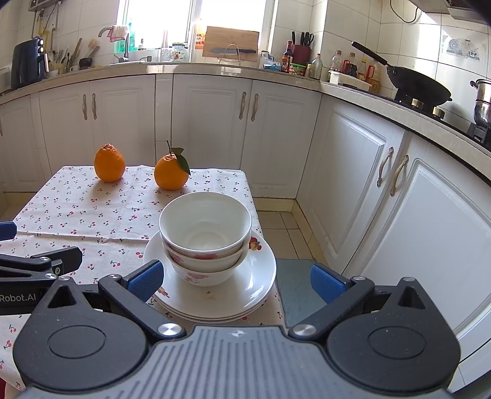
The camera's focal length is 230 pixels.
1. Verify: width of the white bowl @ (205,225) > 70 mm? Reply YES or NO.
YES.
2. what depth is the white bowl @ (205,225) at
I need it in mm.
303 mm.
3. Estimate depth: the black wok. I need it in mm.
577 mm.
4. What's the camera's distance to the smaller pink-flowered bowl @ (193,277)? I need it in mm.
261 mm.
